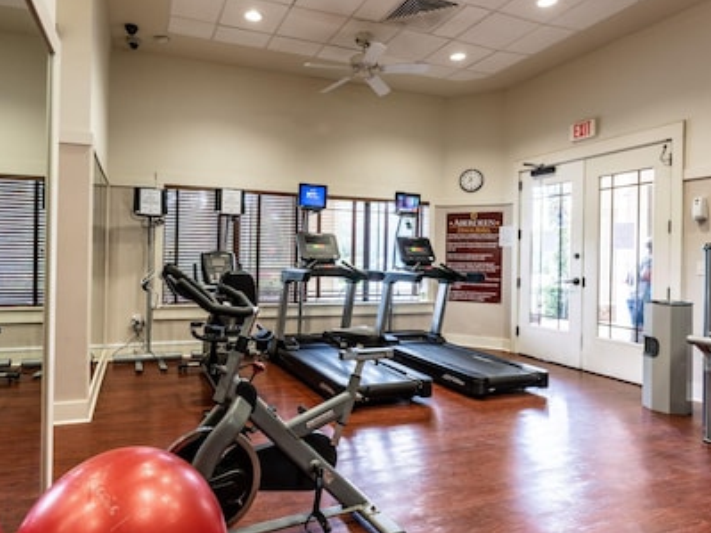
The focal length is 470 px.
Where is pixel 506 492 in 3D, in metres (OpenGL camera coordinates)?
(0.81, -1.25, -2.74)

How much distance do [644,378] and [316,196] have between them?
4.07 metres

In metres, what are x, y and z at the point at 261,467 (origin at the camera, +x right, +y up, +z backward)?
(-0.46, -0.95, -2.17)

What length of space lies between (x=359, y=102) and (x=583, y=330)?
4.27 m

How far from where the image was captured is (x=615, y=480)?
9.89 ft

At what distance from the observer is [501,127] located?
24.0 feet

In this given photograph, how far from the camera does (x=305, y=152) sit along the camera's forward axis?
6.60m

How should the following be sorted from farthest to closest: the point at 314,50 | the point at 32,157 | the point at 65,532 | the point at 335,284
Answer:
the point at 335,284
the point at 314,50
the point at 32,157
the point at 65,532

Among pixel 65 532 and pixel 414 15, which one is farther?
pixel 414 15

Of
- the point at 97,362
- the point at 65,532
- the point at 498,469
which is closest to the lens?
the point at 65,532

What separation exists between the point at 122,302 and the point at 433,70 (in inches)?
198

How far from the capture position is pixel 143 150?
18.2ft

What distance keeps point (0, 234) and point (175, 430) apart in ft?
6.06

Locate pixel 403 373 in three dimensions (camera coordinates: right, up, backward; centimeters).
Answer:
(43, -104, -467)

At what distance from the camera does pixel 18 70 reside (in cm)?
186

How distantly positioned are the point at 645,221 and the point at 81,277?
18.4 ft

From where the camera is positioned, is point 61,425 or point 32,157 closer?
point 32,157

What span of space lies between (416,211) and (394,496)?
16.2 ft

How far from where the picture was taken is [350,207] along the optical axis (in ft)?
23.1

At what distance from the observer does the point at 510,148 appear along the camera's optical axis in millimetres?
7195

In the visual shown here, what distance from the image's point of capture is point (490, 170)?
24.0 ft

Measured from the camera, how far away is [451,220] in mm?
7585

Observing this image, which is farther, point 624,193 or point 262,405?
point 624,193
